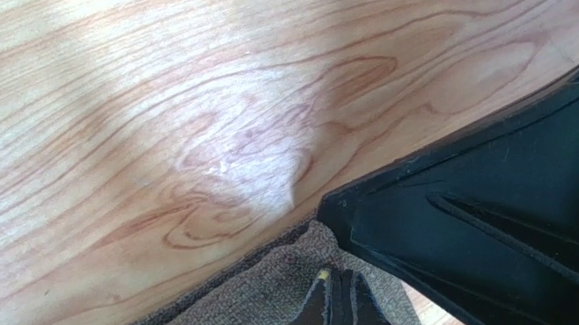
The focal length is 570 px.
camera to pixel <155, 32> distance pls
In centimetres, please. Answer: About 14.7 cm
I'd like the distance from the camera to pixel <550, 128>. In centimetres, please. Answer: About 11.2 cm
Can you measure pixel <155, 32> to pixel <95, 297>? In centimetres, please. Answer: About 6.9 cm
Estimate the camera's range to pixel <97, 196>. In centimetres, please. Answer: About 14.8 cm
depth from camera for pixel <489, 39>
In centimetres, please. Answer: About 17.8 cm
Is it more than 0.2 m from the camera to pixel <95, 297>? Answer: No
